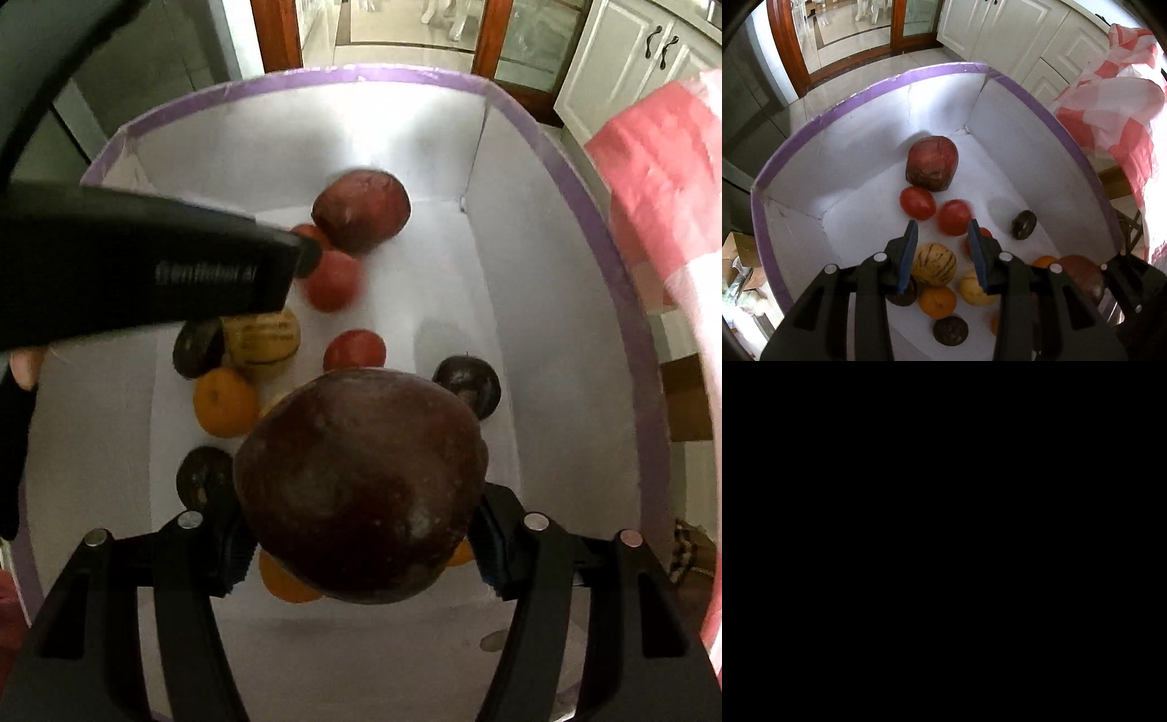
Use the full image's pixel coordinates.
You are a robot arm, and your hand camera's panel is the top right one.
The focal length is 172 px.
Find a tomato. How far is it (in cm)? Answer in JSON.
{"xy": [954, 217], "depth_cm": 16.4}
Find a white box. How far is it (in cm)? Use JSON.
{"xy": [877, 144], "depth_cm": 16.0}
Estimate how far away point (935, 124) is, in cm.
19.4
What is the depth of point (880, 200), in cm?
18.9
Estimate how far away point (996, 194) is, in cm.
21.5
